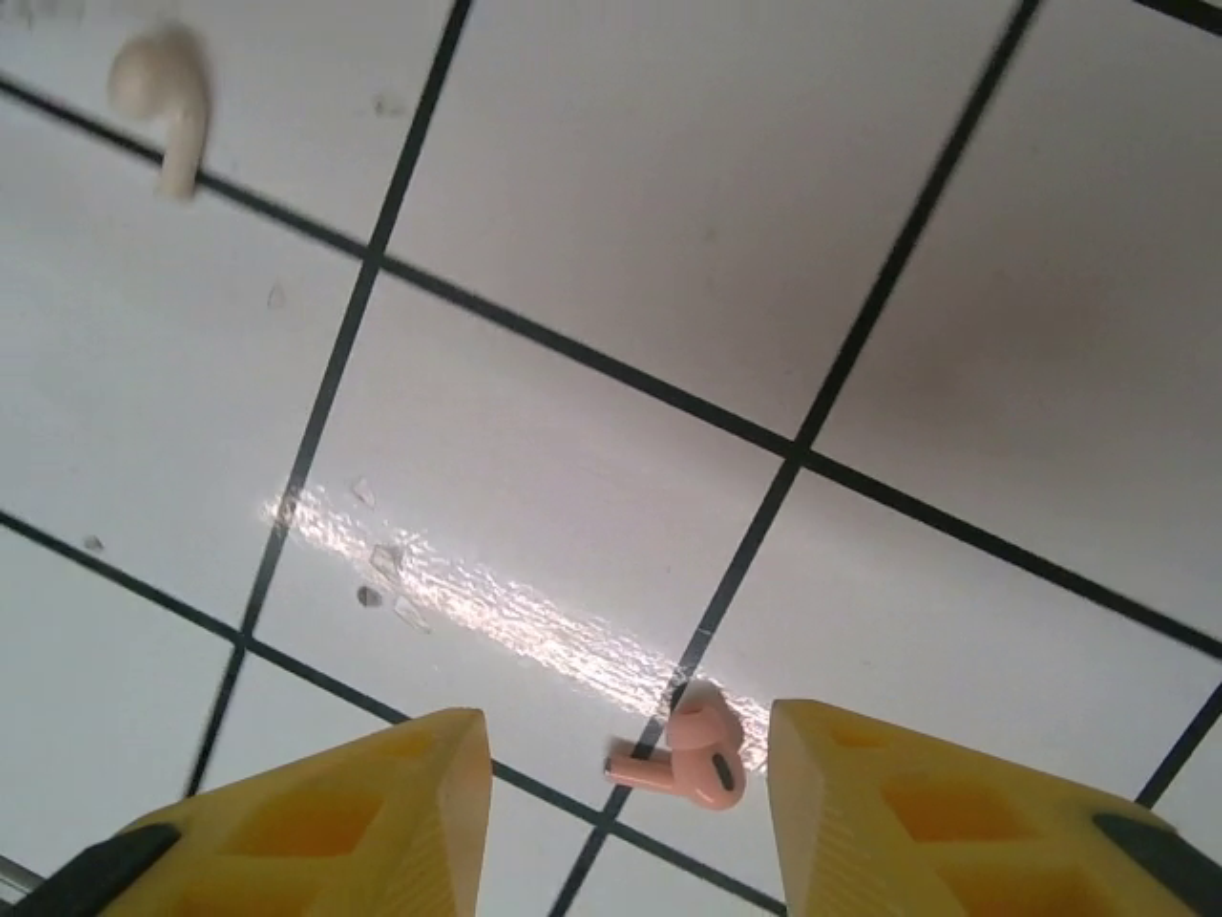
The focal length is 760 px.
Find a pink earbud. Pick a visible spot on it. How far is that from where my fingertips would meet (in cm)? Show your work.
Where the fingertips would meet: at (627, 745), depth ≈ 9.3 cm
Pink earbud: at (701, 772), depth ≈ 16.5 cm
Forward = object depth - fingertip depth = 16.5 - 9.3 = 7.2 cm
Right of the fingertips ≈ 1.8 cm
Down from the fingertips ≈ 3.3 cm
Straight-line distance = √(forward² + right² + down²) = √(7.2² + 1.8² + 3.3²) = 8.1 cm
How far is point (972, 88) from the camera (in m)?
0.139
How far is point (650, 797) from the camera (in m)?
0.178
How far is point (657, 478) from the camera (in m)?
0.163
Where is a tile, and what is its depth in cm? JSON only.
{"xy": [680, 182], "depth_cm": 15.0}
